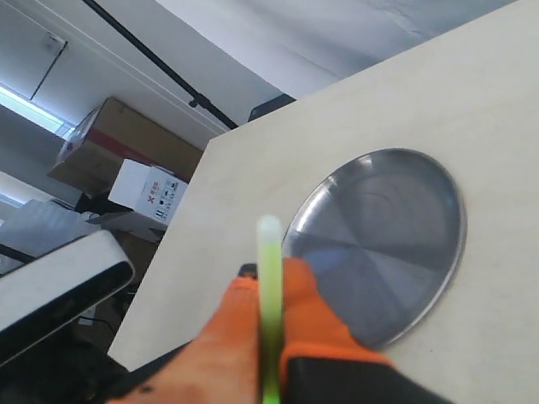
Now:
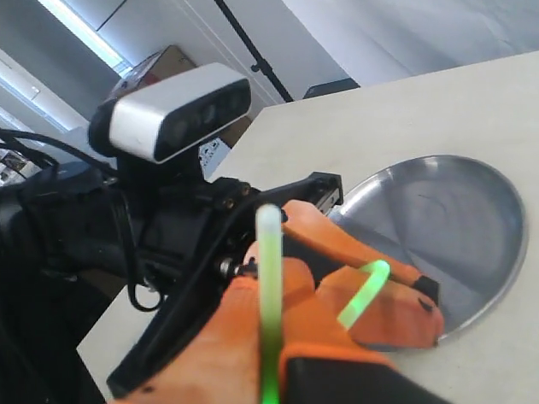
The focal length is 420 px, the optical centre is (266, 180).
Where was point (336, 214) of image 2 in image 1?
[294, 232]
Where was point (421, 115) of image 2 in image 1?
[352, 117]
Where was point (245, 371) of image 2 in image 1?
on the gripper
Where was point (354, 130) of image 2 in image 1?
[296, 144]
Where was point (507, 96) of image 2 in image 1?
[421, 83]
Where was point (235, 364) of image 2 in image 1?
on the gripper
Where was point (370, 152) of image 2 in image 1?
[314, 162]
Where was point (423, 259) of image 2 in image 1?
[380, 253]
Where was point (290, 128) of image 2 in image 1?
[238, 155]
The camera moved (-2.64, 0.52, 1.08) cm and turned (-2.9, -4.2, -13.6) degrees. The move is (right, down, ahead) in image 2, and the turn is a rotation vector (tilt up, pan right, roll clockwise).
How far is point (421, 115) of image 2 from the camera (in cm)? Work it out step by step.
Match in image 1: (352, 117)
Lens distortion: small
Corrected for the turn = (352, 117) rotated by (2.9, 4.2, 13.6) degrees = (401, 120)
Disparity in x = 401 - 421 = -20 px
Pixels from centre = 401 - 266 = 135 px
Depth = (focal length * move right - pixels from centre * move ahead) / disparity = (420 * (-2.64) - 135 * 1.08) / (-20) = (-1108.8 - 145.8) / (-20) = -1254.6 / (-20) = 62.7 cm
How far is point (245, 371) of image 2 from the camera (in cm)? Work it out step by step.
Match in image 1: it moves with the camera, so can't triangulate
Depth by eye ≈ 6.7 cm
